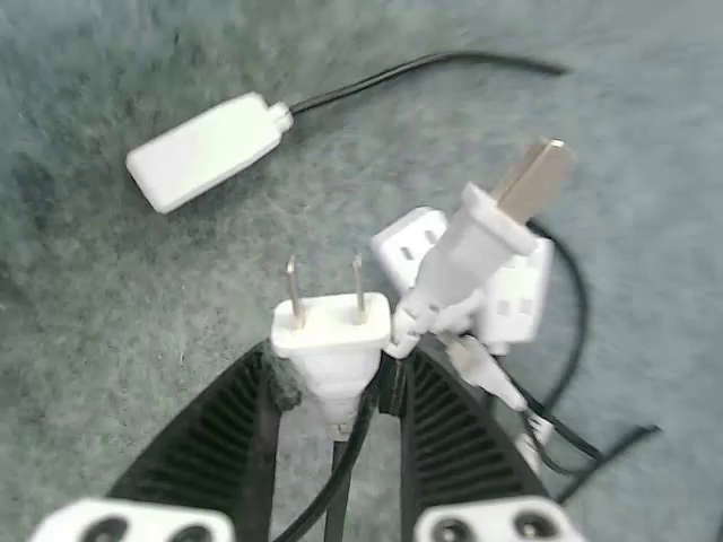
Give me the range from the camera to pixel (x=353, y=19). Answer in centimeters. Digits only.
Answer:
20.6
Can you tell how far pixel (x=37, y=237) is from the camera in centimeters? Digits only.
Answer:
18.5
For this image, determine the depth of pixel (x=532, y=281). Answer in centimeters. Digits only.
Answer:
23.6
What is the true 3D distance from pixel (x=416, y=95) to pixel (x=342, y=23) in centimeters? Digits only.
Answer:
4.2
